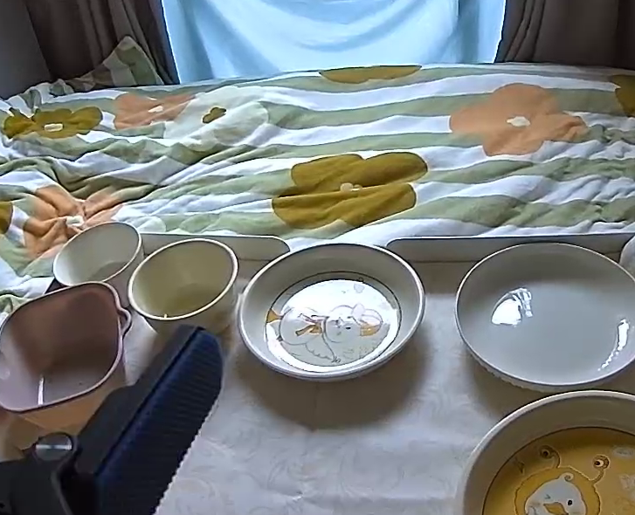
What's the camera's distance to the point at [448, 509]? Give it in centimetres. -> 38.0
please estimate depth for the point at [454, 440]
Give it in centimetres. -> 42.6
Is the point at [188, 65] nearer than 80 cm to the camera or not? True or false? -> False.
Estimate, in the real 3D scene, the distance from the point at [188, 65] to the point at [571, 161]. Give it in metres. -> 1.389
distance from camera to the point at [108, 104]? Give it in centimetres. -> 144.9
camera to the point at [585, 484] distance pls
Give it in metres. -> 0.350
